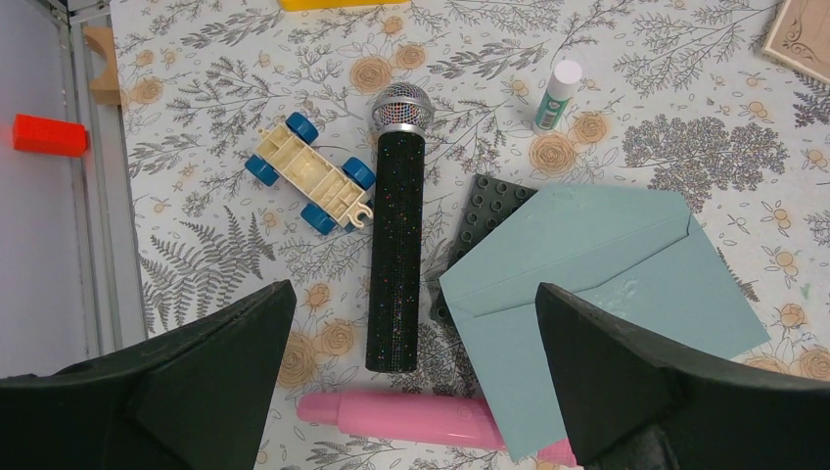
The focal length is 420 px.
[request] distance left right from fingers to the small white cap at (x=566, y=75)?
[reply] Roughly 10.5 centimetres right.
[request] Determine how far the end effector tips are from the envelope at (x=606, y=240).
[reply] Distance is 23.0 centimetres.
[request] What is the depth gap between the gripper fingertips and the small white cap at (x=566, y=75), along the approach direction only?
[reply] The small white cap at (x=566, y=75): 19.2 centimetres.
